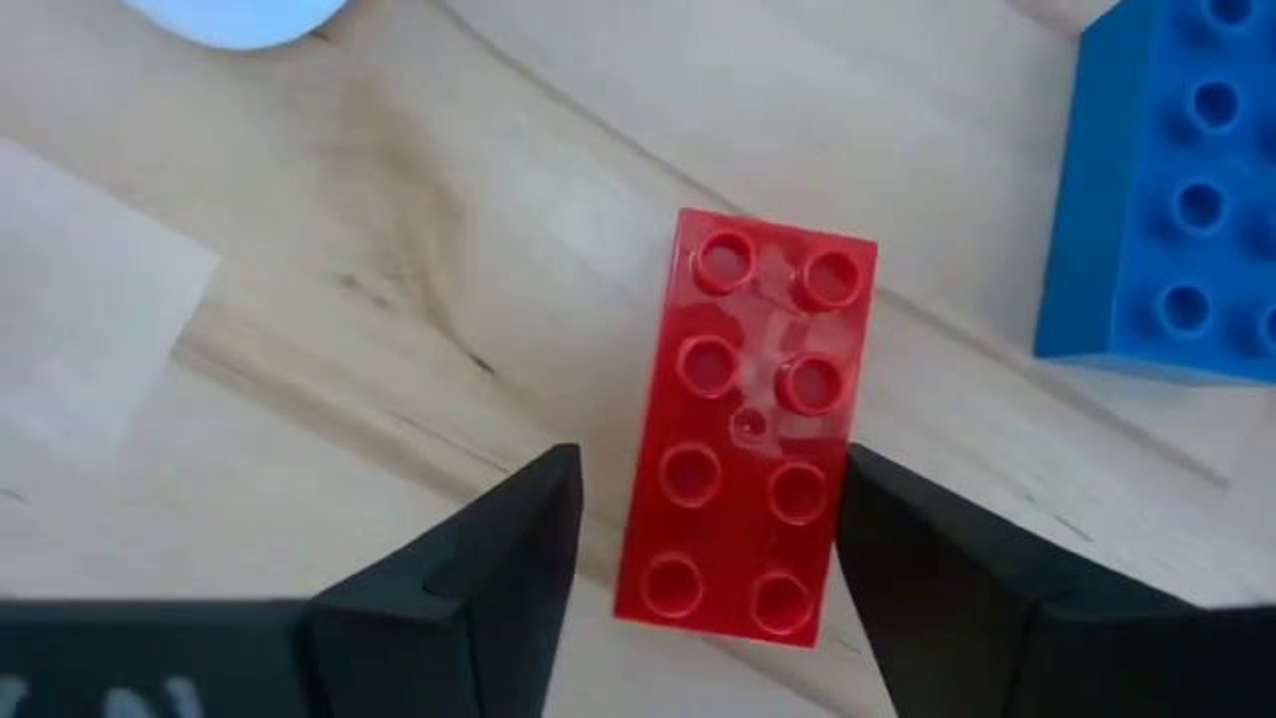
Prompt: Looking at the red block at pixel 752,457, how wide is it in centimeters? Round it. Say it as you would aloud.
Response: three centimetres

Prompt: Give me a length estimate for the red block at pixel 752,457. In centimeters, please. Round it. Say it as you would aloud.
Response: six centimetres

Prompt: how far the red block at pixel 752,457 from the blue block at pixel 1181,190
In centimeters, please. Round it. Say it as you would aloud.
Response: eight centimetres

